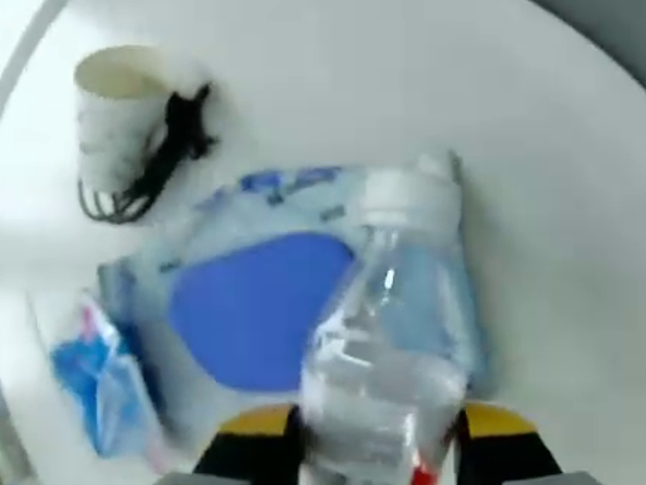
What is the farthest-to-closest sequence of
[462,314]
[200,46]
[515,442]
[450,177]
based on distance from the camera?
[200,46], [450,177], [462,314], [515,442]

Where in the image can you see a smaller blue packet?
(103,374)

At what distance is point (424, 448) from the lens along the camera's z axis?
0.07 m

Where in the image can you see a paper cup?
(122, 110)

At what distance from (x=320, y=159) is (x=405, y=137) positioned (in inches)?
1.71

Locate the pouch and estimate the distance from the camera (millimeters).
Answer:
[256, 305], 144 millimeters

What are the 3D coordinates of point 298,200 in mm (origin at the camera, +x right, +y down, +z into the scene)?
(-12, -20, 148)

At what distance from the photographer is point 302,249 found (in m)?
0.14

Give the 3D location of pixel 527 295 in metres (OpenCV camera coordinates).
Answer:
(0.088, 0.021, 0.115)

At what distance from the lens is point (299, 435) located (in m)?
0.09

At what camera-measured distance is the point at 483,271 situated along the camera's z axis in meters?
0.12

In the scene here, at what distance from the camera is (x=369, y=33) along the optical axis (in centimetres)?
15.9

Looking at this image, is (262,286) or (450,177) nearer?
(450,177)

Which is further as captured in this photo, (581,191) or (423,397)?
(581,191)

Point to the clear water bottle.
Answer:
(374, 418)

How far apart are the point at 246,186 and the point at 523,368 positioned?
16.1 cm

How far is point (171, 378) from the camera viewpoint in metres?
0.17

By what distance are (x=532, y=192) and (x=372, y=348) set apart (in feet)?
0.34

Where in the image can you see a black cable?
[173,149]

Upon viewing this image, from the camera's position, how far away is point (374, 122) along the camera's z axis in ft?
0.49

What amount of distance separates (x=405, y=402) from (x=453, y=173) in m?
0.10

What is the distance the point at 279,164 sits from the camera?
166 millimetres
